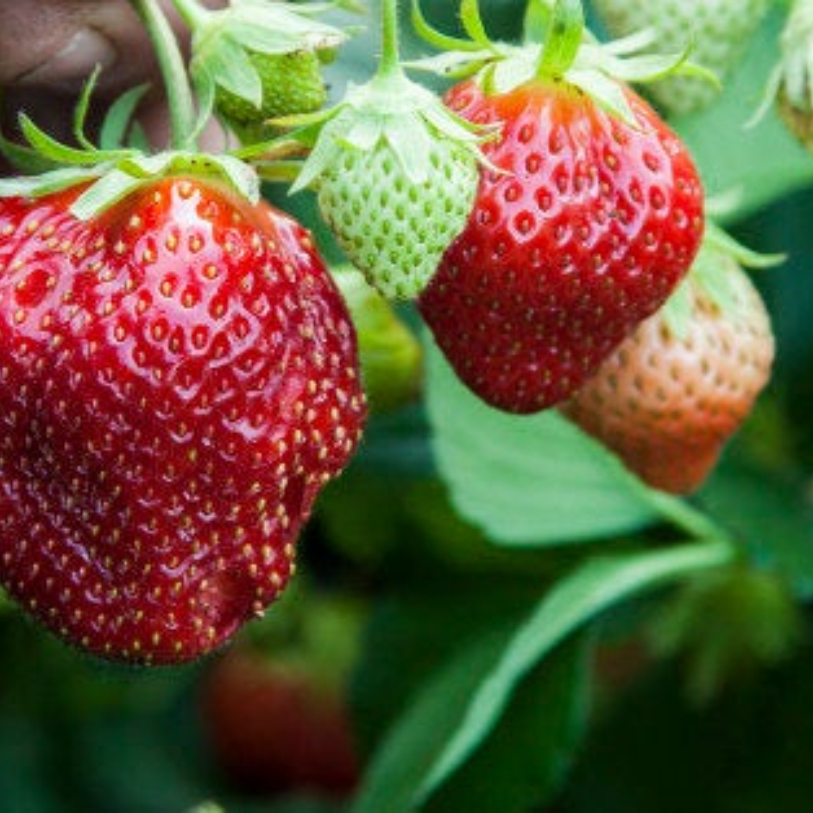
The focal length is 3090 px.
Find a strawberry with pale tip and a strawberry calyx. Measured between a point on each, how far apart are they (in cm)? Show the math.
Strawberry with pale tip: pixel (684, 374), depth ≈ 35.7 cm
Strawberry calyx: pixel (107, 161), depth ≈ 32.7 cm
Offset in the image plane ≈ 6.8 cm
Depth offset = 35.7 - 32.7 = 3.0 cm
Total distance = √(offset in the image plane² + depth offset²) = √(6.8² + 3.0²) = 7.4 cm
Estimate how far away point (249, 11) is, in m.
0.324
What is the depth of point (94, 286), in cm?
32.1
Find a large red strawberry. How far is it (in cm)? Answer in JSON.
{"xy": [135, 400], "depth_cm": 31.9}
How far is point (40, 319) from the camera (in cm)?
32.2
